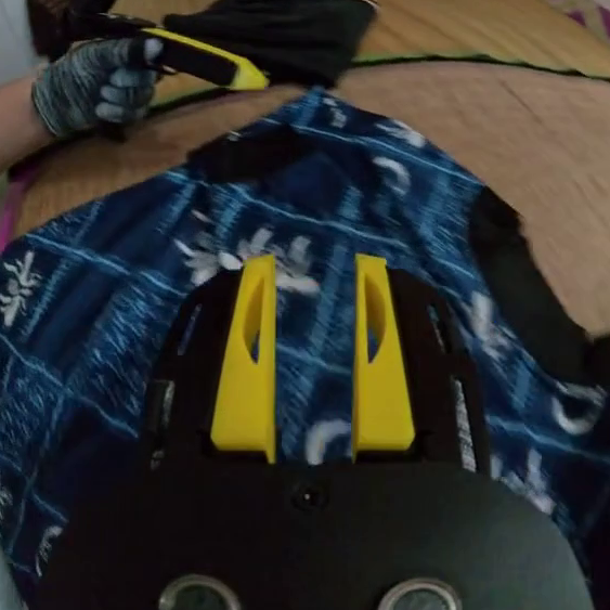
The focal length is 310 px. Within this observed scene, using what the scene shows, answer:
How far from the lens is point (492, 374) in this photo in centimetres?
21.5

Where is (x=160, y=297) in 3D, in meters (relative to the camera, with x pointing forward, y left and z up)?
(0.239, 0.118, 0.004)

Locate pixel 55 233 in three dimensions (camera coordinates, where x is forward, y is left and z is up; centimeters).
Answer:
(25.4, 26.1, 6.4)

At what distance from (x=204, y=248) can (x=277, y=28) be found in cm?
38.6

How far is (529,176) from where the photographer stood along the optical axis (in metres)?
0.289

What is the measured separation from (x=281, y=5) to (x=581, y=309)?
0.624m

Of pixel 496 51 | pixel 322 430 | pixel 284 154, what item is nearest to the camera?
pixel 322 430

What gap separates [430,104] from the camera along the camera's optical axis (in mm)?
330

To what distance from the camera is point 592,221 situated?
0.270 meters

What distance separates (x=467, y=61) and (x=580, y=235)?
37.7 centimetres

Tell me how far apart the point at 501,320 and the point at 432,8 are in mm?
807

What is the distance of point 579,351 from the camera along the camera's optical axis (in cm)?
21.5

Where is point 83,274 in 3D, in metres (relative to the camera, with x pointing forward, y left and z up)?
(0.241, 0.203, 0.021)

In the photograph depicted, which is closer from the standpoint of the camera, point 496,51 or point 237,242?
point 237,242

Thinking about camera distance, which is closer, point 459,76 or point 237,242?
point 237,242

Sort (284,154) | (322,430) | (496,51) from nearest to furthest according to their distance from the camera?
(322,430), (284,154), (496,51)

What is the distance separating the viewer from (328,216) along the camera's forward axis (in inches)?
10.53

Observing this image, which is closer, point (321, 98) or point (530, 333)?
point (530, 333)

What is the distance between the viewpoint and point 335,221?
26.6 centimetres

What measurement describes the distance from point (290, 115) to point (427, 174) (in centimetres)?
16.8

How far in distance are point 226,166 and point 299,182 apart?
7.7 centimetres

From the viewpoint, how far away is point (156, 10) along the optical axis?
0.484 metres

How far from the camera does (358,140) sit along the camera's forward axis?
0.969ft
